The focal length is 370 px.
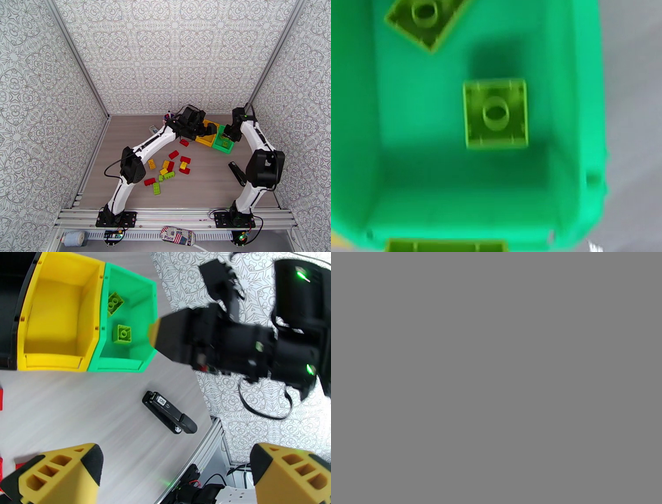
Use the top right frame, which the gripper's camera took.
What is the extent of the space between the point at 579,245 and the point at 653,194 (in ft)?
0.18

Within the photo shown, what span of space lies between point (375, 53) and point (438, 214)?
0.10 m

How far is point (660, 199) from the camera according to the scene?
213mm

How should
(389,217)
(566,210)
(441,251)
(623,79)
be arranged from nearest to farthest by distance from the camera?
(441,251) < (566,210) < (389,217) < (623,79)

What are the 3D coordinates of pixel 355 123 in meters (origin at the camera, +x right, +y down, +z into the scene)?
(-0.068, -0.001, 0.172)

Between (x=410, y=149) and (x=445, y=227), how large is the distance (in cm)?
5.9

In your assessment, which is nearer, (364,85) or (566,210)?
(566,210)

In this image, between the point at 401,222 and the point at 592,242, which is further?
the point at 592,242

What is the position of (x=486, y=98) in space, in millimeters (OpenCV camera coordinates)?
(-5, -14, 186)

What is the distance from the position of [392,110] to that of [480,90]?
2.25 inches

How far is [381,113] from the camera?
208 millimetres

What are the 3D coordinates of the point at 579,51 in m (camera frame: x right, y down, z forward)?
(0.029, -0.026, 0.127)

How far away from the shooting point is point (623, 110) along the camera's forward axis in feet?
0.68

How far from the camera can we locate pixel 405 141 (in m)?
0.21

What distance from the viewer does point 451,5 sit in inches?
7.20

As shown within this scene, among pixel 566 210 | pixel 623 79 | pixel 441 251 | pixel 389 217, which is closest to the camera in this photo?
pixel 441 251

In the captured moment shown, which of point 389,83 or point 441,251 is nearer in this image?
point 441,251

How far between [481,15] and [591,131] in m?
0.10

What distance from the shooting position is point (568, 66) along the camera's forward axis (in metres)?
0.14

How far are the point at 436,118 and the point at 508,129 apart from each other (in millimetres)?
46

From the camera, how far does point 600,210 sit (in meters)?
0.14

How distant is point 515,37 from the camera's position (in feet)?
0.66

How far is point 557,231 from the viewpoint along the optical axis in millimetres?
170
